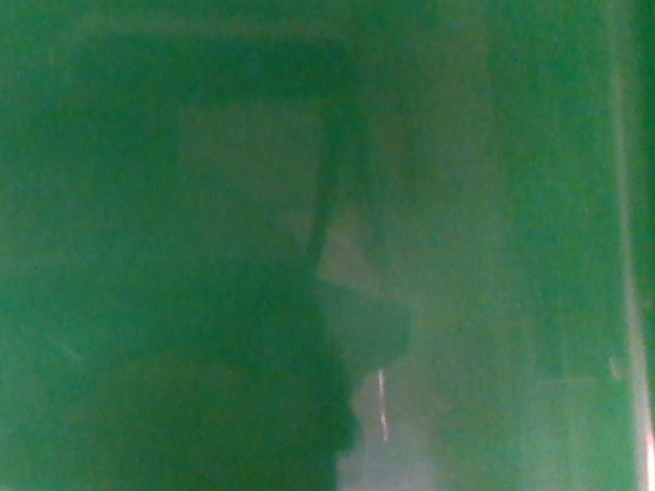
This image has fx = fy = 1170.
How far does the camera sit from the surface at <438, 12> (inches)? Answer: 7.0 inches
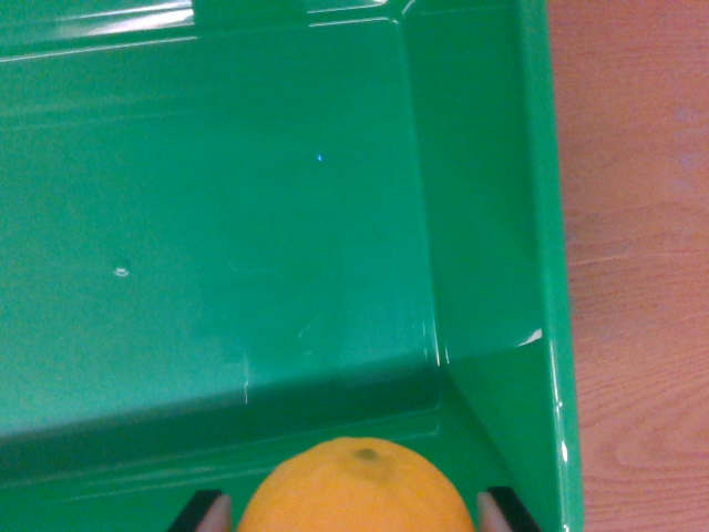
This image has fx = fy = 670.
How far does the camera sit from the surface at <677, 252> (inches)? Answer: 16.5 inches
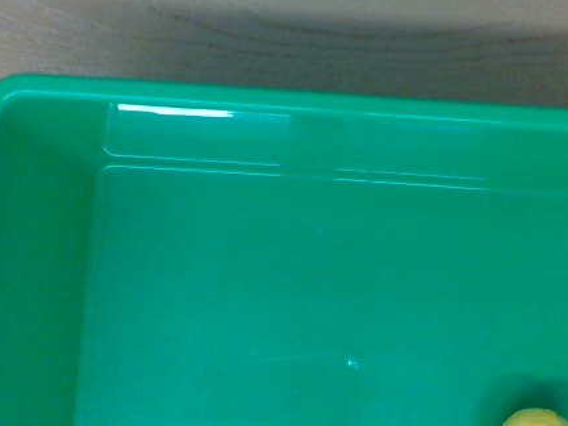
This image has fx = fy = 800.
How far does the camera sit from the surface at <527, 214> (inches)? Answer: 20.2 inches
